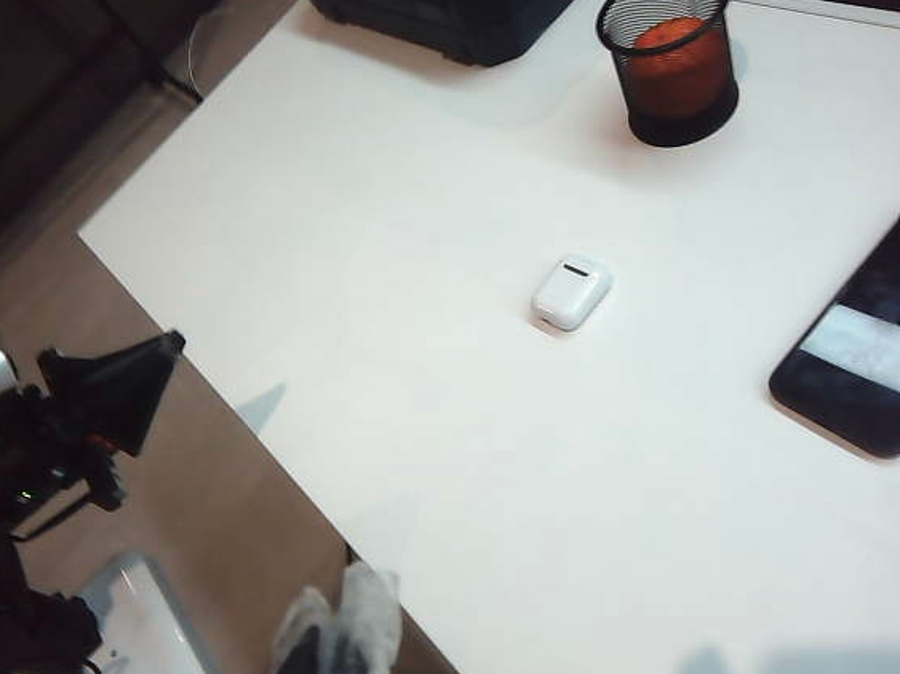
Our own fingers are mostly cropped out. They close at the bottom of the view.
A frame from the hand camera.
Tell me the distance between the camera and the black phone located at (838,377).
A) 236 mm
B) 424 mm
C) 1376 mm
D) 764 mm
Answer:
B)
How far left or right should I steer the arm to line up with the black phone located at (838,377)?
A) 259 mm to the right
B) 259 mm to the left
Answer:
A)
